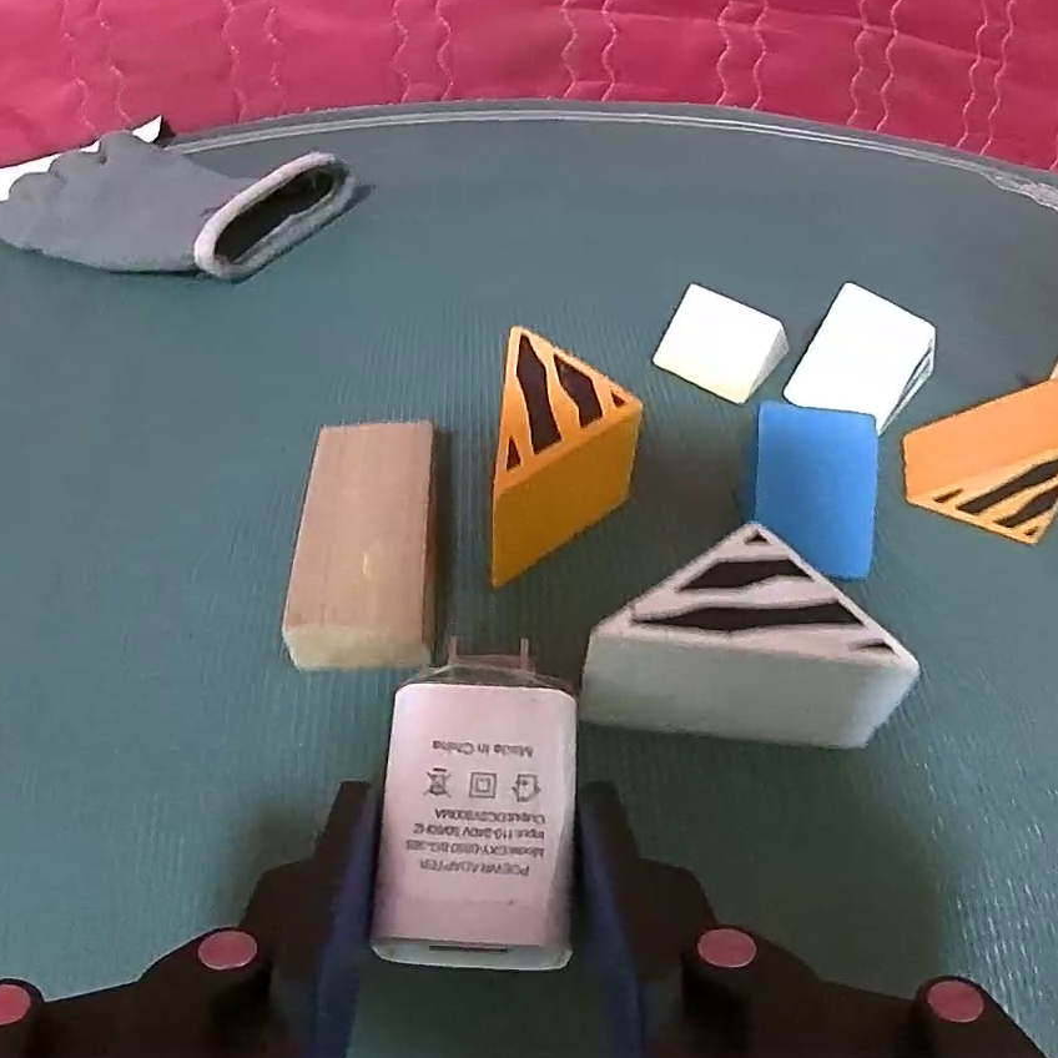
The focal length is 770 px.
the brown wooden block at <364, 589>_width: 0.03 m
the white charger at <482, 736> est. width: 0.03 m
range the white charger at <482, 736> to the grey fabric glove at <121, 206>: 0.29 m
